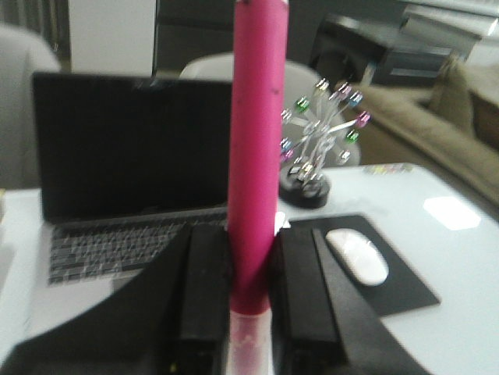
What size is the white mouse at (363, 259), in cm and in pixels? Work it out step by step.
Physical size ≈ 11.0 cm
Edges: (338, 229), (381, 282)
Size in the image = √((381 − 338)² + (282 − 229)²) = 68 px
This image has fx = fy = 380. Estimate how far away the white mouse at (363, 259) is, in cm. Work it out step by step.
Distance from the camera = focal length × physical size / size in the image = 380 × 11.0 / 68 = 61.5 cm
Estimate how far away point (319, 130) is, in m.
0.67
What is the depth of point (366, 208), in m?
0.74
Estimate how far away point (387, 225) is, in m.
0.70
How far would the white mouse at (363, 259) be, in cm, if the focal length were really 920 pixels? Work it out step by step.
Distance from the camera = focal length × physical size / size in the image = 920 × 11.0 / 68 = 148.8 cm
